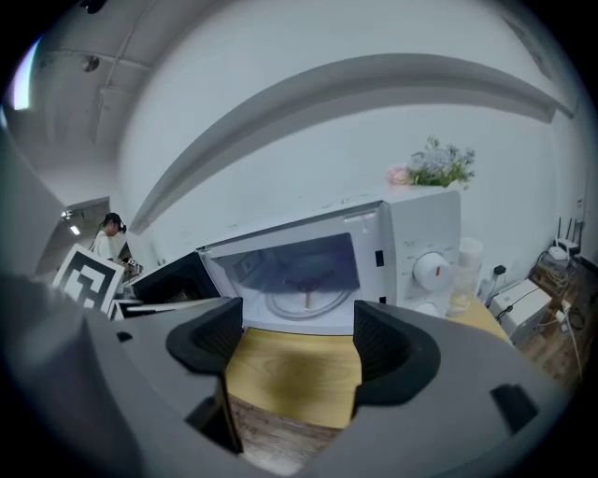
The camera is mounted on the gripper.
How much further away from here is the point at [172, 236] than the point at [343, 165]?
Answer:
57.0cm.
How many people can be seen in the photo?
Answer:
One person
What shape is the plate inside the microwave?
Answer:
Round
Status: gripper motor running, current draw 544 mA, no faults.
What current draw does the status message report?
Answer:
544 mA
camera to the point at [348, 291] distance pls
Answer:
30.5cm.
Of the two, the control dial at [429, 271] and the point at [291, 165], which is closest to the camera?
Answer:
The control dial at [429, 271].
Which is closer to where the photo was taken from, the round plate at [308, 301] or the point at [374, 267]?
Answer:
The point at [374, 267].
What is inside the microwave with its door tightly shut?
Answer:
The microwave door is actually open, and a turntable plate is visible inside.
